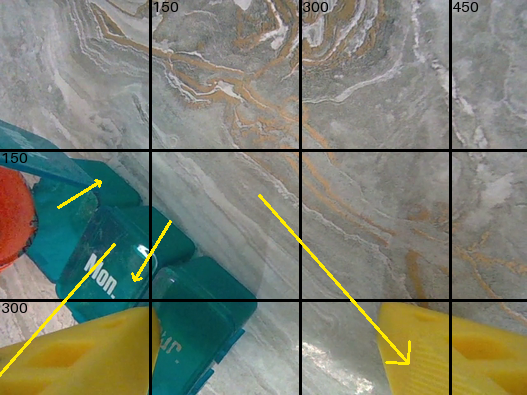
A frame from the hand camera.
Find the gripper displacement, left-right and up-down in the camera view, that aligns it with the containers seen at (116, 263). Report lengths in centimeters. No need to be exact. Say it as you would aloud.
five centimetres to the left, one centimetre up
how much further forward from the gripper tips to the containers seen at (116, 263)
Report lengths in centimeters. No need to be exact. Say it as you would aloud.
one centimetre
